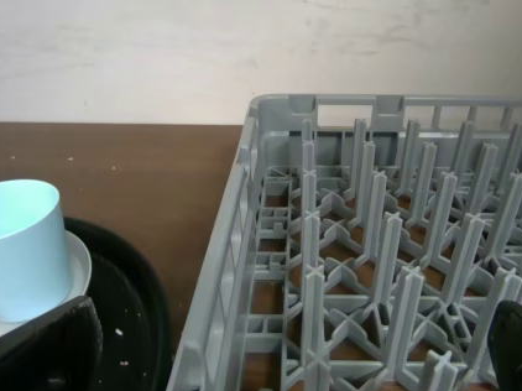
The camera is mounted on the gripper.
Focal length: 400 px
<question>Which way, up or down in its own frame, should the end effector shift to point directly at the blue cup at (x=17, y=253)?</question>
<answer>down</answer>
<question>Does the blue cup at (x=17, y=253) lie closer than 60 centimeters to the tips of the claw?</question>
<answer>yes</answer>
